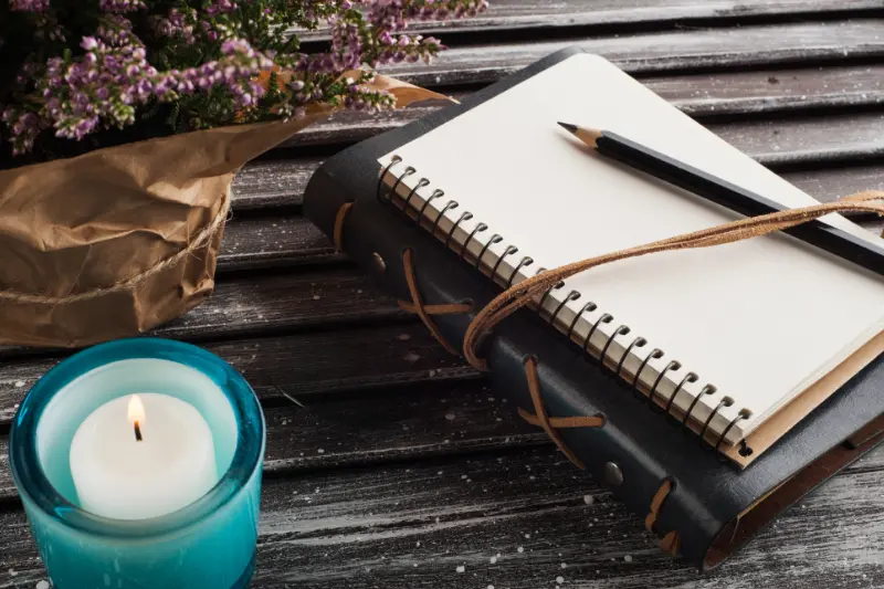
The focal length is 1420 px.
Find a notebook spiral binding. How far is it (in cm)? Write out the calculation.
Position in the image: (561, 304)
Endpoints: (382, 171), (750, 453)
Size in pixels = sqrt((750 - 382)**2 + (453 - 171)**2) = 464 px
True size ~ 16.2 cm
Depth = focal length * true size / size in pixels = 1420 * 16.2 / 464 = 49.6 cm
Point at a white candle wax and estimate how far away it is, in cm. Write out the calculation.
Position in the image: (141, 458)
Endpoints: (71, 473), (212, 442)
Size in pixels = sqrt((212 - 71)**2 + (473 - 442)**2) = 144 px
True size ~ 4.4 cm
Depth = focal length * true size / size in pixels = 1420 * 4.4 / 144 = 43.4 cm
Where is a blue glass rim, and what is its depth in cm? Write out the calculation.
Position in the image: (117, 353)
Endpoints: (9, 454), (263, 423)
Size in pixels = sqrt((263 - 9)**2 + (454 - 423)**2) = 256 px
True size ~ 7.8 cm
Depth = focal length * true size / size in pixels = 1420 * 7.8 / 256 = 43.3 cm
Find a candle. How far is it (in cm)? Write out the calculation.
Position in the image: (141, 472)
Endpoints: (55, 366), (243, 587)
Size in pixels = sqrt((243 - 55)**2 + (587 - 366)**2) = 290 px
True size ~ 8.9 cm
Depth = focal length * true size / size in pixels = 1420 * 8.9 / 290 = 43.6 cm
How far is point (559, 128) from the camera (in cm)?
56.3
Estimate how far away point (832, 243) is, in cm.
51.5
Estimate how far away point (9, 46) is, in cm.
45.3
